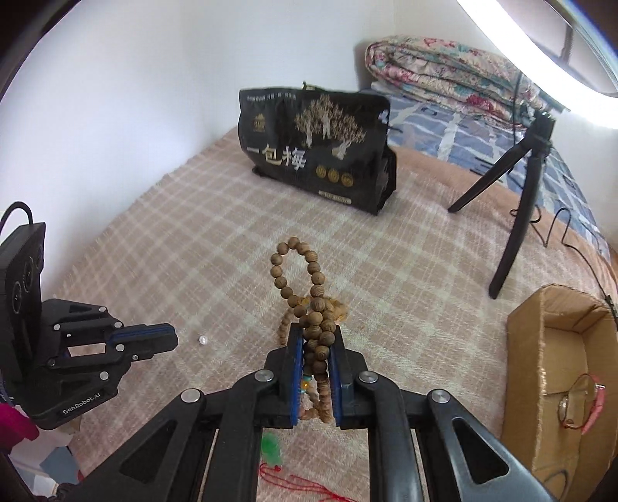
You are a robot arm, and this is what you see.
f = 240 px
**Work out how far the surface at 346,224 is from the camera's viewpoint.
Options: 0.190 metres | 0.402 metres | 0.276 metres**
0.276 metres

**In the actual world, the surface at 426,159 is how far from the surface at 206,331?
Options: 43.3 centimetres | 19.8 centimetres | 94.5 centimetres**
43.3 centimetres

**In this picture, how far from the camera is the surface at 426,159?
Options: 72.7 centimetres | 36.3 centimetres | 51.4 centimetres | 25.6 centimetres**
36.3 centimetres

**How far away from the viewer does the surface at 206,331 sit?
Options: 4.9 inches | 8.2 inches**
8.2 inches

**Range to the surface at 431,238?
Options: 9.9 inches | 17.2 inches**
9.9 inches

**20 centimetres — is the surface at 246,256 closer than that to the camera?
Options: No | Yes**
No

